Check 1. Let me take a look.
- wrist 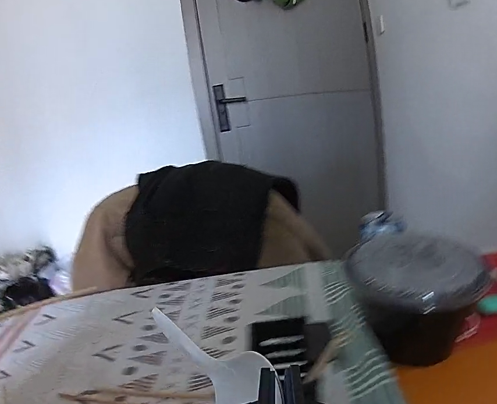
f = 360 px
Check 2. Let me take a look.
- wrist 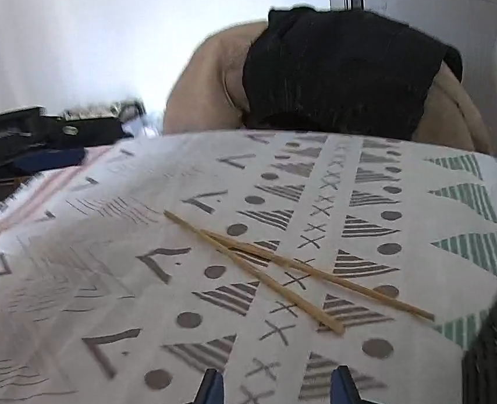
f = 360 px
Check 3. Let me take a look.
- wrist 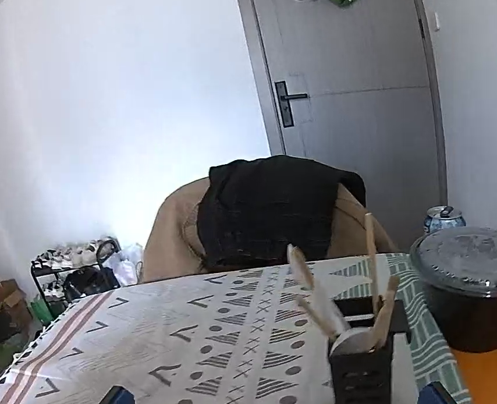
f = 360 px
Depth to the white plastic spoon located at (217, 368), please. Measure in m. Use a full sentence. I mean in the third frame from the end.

From where the picture was taken, the white plastic spoon located at (217, 368) is about 0.15 meters away.

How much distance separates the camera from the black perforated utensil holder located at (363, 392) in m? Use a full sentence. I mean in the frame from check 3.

Seen from the camera, the black perforated utensil holder located at (363, 392) lies at a depth of 0.23 meters.

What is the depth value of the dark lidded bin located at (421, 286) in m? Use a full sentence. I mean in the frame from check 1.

In camera coordinates, the dark lidded bin located at (421, 286) has a depth of 0.30 meters.

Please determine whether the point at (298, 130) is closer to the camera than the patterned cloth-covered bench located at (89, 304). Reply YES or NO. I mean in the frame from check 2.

NO

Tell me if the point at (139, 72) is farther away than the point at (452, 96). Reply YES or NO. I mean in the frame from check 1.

YES

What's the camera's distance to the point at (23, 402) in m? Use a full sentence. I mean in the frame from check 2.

The point at (23, 402) lies at roughly 0.18 meters from the camera.

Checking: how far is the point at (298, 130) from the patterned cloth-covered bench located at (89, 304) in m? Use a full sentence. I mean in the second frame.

The distance of the point at (298, 130) from the patterned cloth-covered bench located at (89, 304) is about 0.38 meters.

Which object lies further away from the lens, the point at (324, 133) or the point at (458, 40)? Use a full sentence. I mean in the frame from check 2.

Out of the point at (324, 133) and the point at (458, 40), the one further from the camera is the point at (458, 40).

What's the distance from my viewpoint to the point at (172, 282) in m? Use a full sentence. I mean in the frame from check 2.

The estimated depth of the point at (172, 282) from the camera is 0.26 meters.

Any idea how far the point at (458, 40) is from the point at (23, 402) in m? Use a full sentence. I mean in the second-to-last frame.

A straight line from the point at (458, 40) to the point at (23, 402) would be 1.75 meters long.

